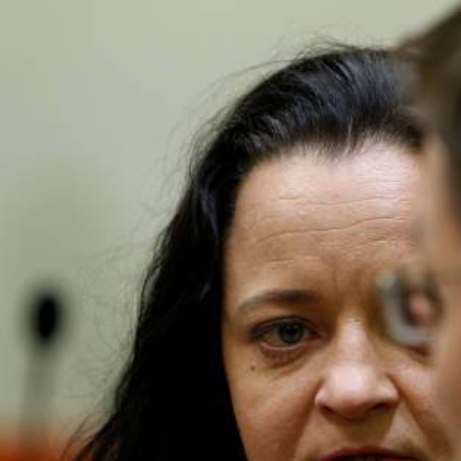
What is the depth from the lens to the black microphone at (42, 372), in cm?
253.2
